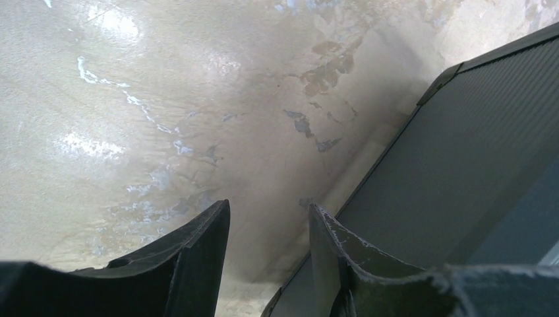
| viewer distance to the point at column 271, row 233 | 0.33 m |
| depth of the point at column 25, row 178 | 0.22 m |
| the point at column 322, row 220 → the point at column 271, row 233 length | 0.23 m |
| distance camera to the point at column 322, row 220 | 0.11 m |
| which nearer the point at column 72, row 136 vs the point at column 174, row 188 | The point at column 72, row 136 |
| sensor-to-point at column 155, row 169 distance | 0.25 m |
